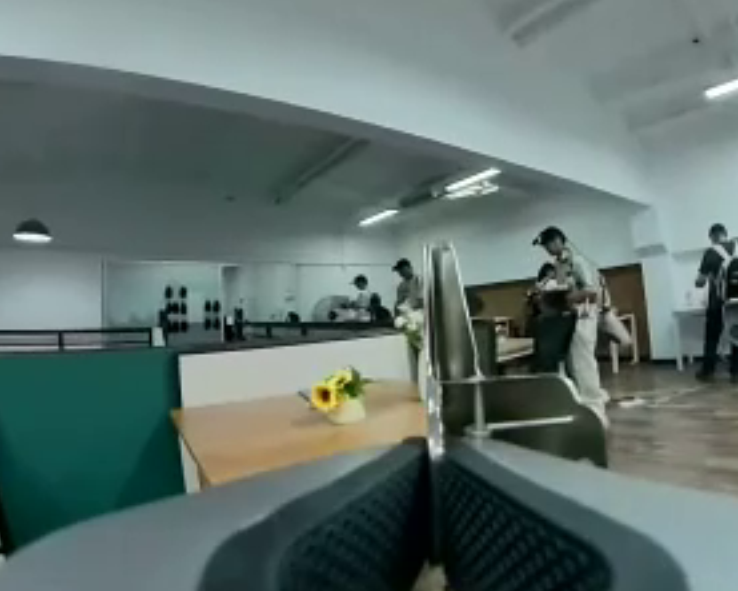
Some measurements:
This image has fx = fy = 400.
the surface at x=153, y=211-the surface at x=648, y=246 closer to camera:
The surface at x=648, y=246.
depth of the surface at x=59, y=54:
4.3 ft.
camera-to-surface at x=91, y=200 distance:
17.2 ft.
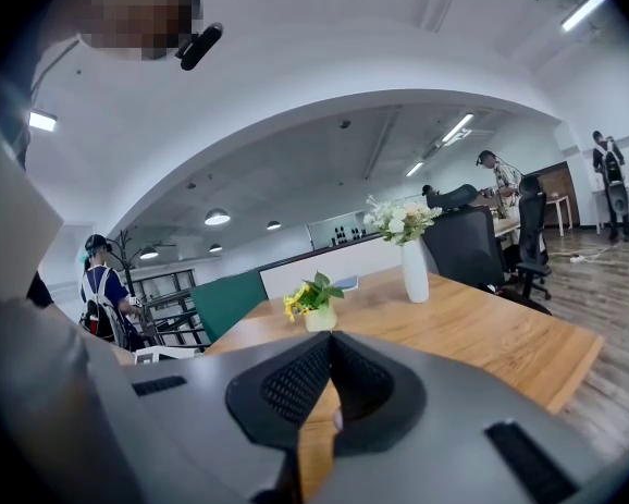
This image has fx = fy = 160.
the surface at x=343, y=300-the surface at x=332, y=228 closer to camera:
The surface at x=343, y=300.
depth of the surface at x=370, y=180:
18.0 ft.
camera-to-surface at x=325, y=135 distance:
11.0 ft.
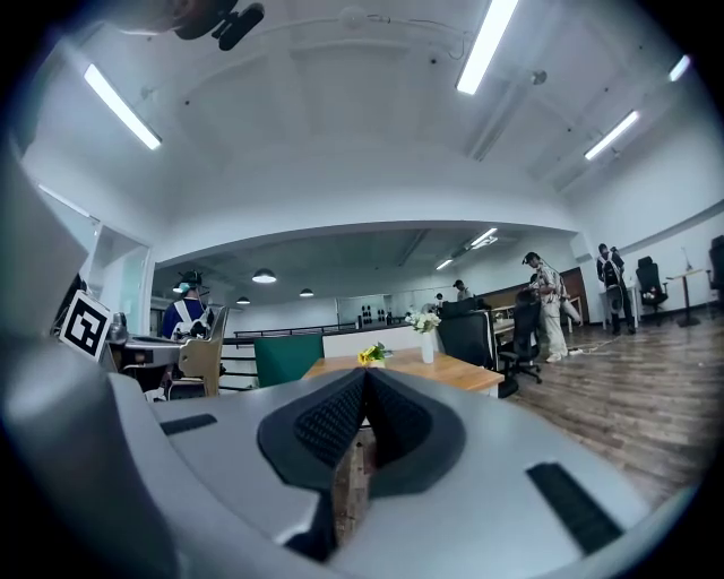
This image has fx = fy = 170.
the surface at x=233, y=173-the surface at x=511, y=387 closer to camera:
The surface at x=511, y=387.
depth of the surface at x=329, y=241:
16.3 ft.
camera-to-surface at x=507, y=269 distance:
14.7 ft.
